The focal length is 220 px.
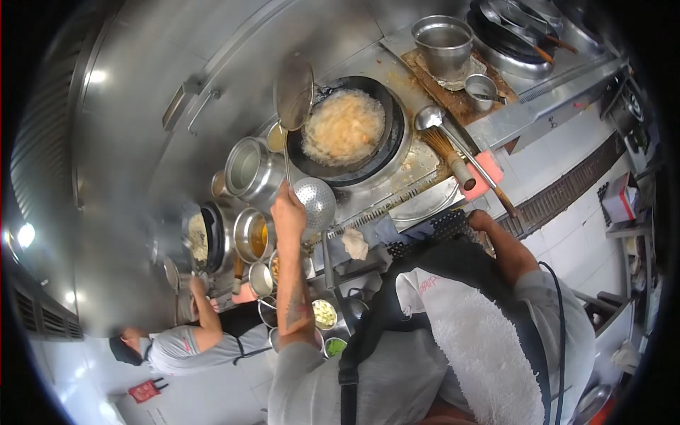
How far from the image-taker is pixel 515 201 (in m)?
1.130

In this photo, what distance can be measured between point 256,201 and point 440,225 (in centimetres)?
118.1

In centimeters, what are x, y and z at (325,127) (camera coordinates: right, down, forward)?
(-5.2, -36.5, 79.8)

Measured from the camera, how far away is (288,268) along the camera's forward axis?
0.431 m

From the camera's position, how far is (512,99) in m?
0.548

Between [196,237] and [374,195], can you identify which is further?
[196,237]

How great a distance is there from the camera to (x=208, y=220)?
1.176m

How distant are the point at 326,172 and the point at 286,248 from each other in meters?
0.451

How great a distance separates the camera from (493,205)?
120.3 centimetres

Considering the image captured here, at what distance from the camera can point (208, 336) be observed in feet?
2.333

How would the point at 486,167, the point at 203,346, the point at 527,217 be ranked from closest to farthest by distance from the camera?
the point at 486,167 < the point at 203,346 < the point at 527,217

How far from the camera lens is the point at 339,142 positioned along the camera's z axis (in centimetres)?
77.0

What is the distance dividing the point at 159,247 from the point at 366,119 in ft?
6.172

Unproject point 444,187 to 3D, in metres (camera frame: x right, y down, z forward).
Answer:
(0.349, -0.108, 0.649)

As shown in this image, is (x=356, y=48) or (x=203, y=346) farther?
(x=356, y=48)

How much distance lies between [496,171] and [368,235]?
50.4 centimetres

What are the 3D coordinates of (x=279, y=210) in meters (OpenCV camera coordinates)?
(-0.124, -0.021, 0.442)

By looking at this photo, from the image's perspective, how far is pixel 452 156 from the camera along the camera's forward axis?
0.630 metres

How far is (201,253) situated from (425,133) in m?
1.514

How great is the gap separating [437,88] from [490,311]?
85.5cm

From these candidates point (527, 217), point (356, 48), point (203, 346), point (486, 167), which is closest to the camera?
point (486, 167)

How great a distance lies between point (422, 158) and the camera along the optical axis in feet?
2.531

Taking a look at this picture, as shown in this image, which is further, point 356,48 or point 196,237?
point 196,237
